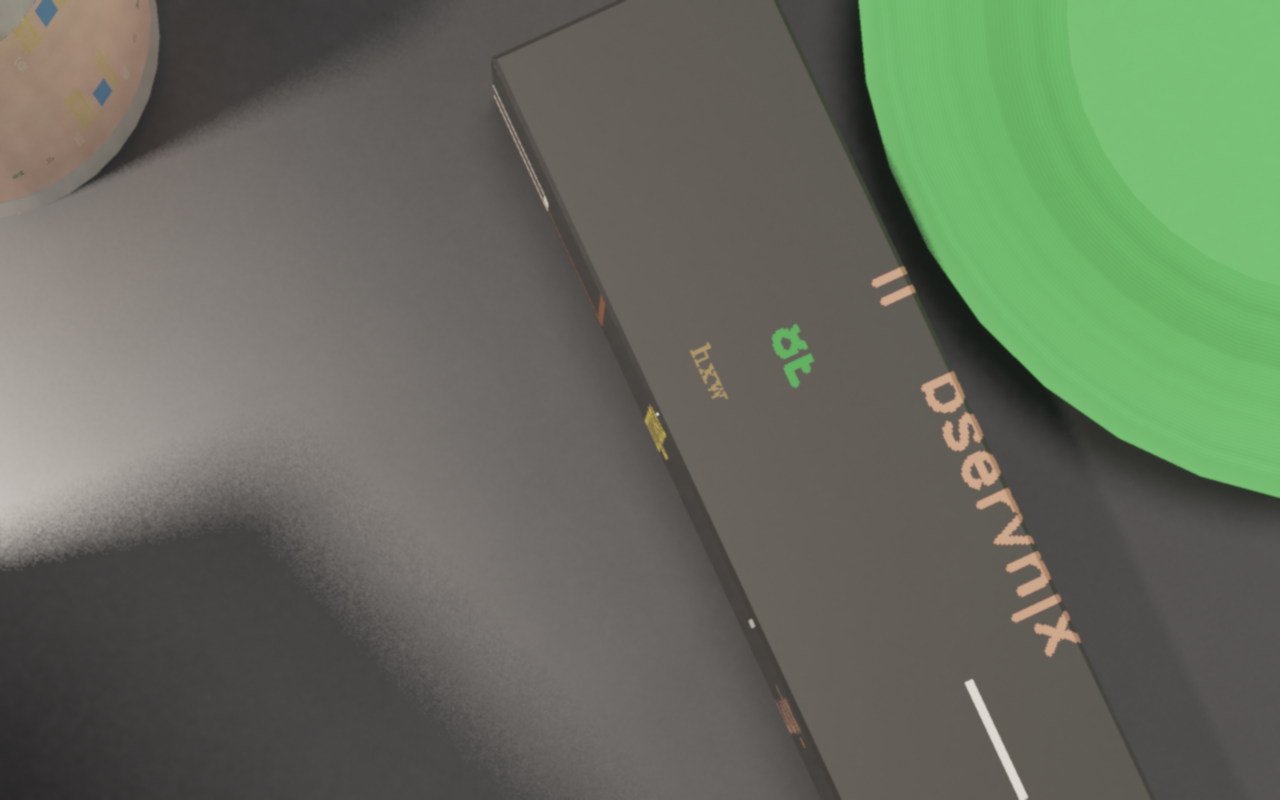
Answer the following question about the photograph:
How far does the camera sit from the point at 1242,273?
63.6 cm

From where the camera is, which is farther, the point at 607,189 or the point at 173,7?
the point at 173,7

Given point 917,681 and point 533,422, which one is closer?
point 917,681

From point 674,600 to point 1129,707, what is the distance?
3.11 inches

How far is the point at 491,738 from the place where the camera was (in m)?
0.630

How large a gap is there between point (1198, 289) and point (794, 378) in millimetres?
79

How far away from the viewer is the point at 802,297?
600mm

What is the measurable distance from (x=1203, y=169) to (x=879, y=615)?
0.103m

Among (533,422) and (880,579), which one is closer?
(880,579)

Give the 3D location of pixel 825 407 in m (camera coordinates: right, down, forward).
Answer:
(0.030, 0.001, 0.598)

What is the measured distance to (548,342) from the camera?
2.087ft

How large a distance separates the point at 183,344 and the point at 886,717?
0.137m

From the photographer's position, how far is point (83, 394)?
2.078 feet

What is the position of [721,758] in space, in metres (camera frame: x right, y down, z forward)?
(0.014, 0.060, 0.630)

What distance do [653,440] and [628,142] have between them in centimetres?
5.9

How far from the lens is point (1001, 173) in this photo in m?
0.627

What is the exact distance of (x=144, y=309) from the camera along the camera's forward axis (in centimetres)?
63.5

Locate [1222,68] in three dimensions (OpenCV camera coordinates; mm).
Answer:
(100, -57, 639)

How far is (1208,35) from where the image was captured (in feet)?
2.098

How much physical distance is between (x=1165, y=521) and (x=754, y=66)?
0.354ft

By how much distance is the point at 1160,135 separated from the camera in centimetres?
63.8
